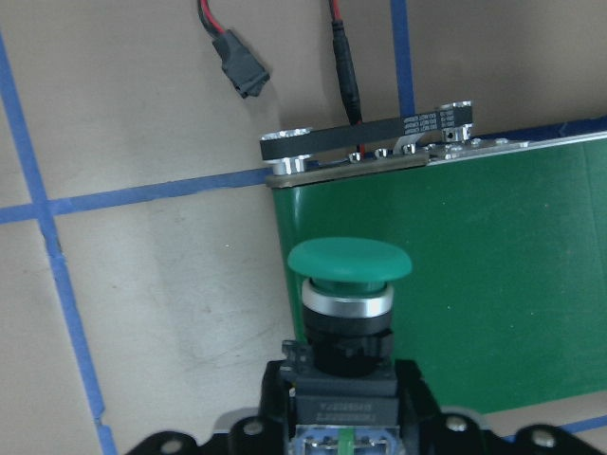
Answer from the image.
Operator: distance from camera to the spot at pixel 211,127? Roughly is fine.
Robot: The camera sees the spot at pixel 211,127 at a depth of 27 cm.
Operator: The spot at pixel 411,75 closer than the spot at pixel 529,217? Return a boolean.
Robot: False
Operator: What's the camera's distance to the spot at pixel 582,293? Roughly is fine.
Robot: The spot at pixel 582,293 appears at a camera distance of 25 cm.
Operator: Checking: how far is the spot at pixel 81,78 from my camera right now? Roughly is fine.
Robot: Along the camera's viewing axis, the spot at pixel 81,78 is 26 cm out.
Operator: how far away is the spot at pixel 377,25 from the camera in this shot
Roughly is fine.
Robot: Seen from the camera, the spot at pixel 377,25 lies at a depth of 27 cm.
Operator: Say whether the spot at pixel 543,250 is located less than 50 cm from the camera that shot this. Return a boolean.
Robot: True
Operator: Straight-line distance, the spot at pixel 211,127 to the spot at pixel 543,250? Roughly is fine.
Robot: Straight-line distance, the spot at pixel 211,127 to the spot at pixel 543,250: 20 cm.
